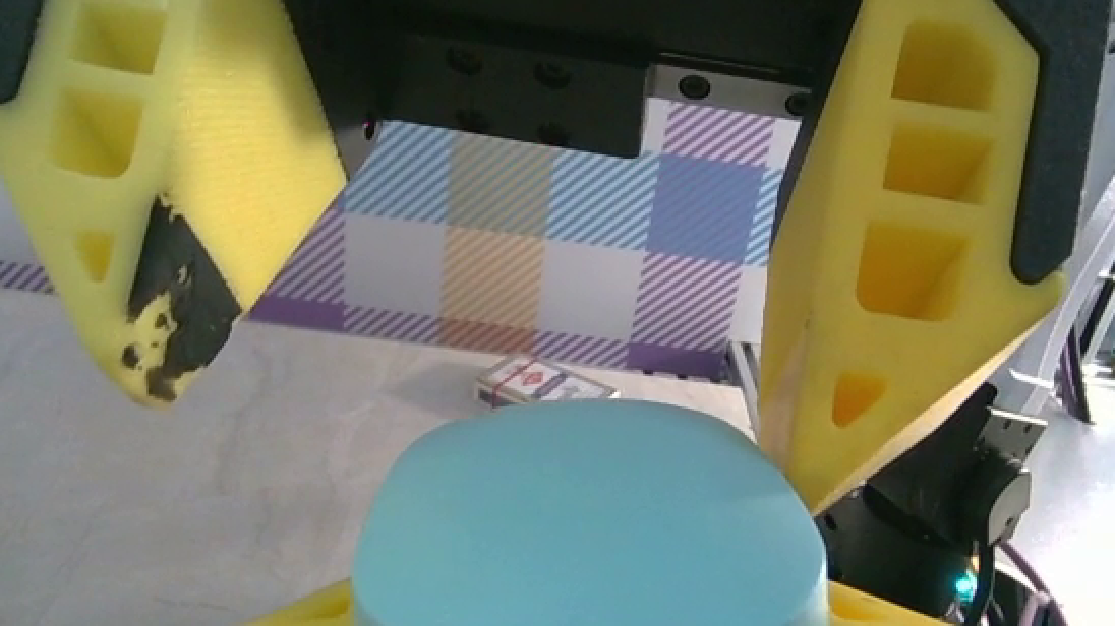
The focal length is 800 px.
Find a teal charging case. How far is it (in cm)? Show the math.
Position in the image: (591, 584)
Opposite edges: (355, 604), (825, 604)
Apparent span = 825 - 355 = 470 px
Physical span: about 3.9 cm
Depth = focal length * physical span / apparent span = 800 * 3.9 / 470 = 6.6 cm
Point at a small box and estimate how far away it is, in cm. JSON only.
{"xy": [519, 381], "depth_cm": 58.3}
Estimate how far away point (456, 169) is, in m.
0.68
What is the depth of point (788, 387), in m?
0.09
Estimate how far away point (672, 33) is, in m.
0.13
